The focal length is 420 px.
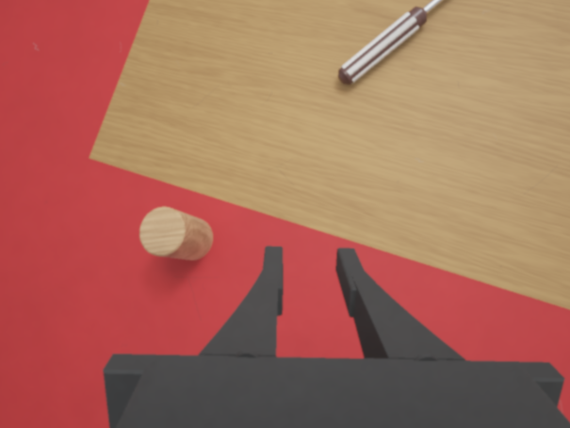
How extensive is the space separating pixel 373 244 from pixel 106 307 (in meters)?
0.194

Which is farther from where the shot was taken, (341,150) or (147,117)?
(147,117)

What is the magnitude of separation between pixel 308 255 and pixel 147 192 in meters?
0.130

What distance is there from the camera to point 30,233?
0.328 metres

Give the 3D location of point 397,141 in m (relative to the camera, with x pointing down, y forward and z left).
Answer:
(-0.048, 0.279, -0.074)

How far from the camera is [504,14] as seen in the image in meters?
0.277

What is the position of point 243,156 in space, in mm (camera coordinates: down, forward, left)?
(-41, 300, 30)

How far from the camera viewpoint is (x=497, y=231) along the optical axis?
257 mm

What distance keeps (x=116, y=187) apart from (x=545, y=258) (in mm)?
294

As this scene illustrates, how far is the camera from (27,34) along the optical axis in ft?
1.181

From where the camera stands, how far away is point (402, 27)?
0.905ft

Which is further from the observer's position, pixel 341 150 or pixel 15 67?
pixel 15 67

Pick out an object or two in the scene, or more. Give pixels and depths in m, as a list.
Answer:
- screwdriver (388, 41): 0.277 m
- cylinder (175, 235): 0.251 m

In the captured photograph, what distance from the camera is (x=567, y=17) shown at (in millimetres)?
268

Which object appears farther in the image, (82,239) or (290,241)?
(82,239)

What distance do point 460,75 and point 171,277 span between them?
0.786 feet

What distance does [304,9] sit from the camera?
308 millimetres

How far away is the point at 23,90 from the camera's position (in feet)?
1.153
